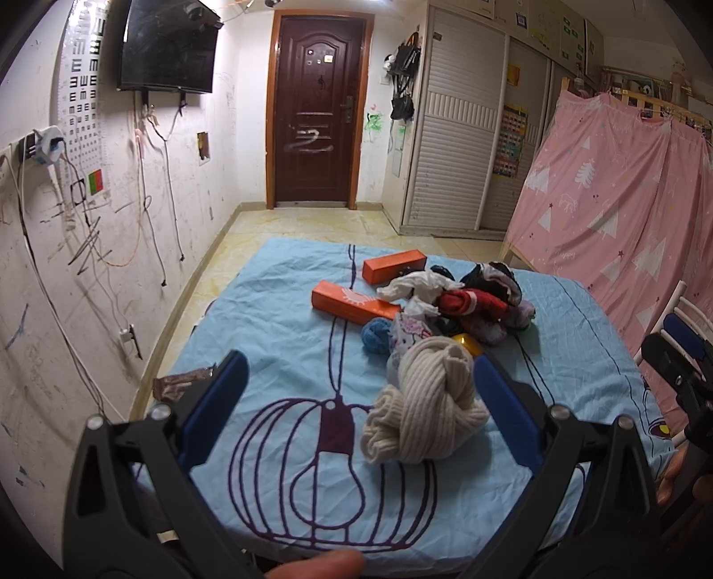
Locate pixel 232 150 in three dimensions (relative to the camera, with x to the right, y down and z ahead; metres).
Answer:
(-1.154, -1.185, 2.090)

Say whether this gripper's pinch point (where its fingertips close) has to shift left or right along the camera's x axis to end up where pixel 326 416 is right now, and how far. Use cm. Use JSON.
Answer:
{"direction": "left", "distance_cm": 2.6}

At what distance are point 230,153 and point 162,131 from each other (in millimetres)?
1250

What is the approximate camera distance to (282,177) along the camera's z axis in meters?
2.497

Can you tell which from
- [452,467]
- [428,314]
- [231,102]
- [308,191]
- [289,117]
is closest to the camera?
[452,467]

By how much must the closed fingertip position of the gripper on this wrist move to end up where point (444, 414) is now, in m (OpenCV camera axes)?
(0.051, 0.045, 0.016)

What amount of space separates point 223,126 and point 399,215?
166.9cm

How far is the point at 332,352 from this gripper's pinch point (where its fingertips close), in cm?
12.3

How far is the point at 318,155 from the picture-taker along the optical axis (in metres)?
2.431

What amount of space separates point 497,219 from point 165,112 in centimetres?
276.8

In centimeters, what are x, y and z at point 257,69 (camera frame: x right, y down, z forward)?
(-92.4, -190.1, 178.5)

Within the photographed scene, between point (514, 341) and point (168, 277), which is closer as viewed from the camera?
point (514, 341)

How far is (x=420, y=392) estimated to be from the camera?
15.1cm

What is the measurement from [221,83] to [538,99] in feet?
9.012

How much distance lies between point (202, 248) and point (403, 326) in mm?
1763

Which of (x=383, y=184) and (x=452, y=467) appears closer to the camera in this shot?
(x=452, y=467)

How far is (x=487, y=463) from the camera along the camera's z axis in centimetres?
15.7

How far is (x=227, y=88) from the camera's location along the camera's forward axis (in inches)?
63.52

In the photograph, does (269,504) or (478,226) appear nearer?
(269,504)

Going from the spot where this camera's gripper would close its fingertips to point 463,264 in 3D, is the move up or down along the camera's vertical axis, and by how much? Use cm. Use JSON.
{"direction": "up", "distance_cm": 6.2}

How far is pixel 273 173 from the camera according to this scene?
7.953 feet

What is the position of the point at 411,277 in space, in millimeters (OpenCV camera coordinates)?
(52, -4, 276)

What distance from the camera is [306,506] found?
0.423 ft

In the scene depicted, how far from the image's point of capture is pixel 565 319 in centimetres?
31.9

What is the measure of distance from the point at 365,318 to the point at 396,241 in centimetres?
199.8

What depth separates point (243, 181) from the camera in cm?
239.9

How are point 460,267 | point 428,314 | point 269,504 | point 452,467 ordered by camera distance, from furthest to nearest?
point 460,267 > point 428,314 > point 452,467 > point 269,504
